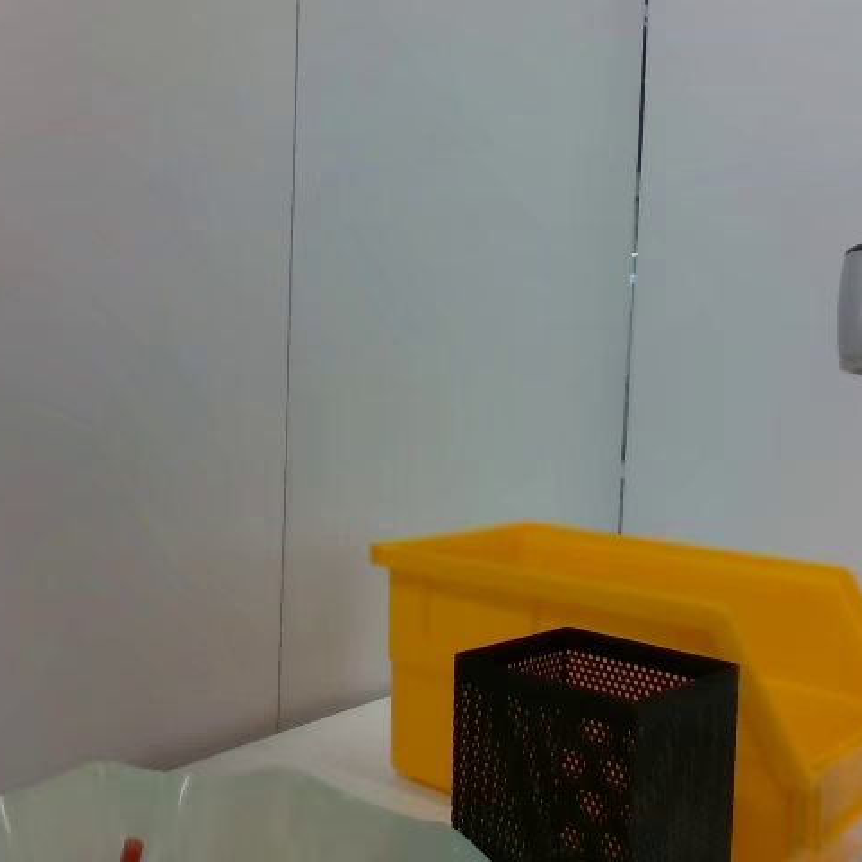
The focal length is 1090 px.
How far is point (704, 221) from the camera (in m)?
0.888
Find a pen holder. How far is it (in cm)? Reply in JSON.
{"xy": [591, 737], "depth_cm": 34.8}
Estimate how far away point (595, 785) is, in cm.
34.8
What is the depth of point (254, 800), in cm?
40.8
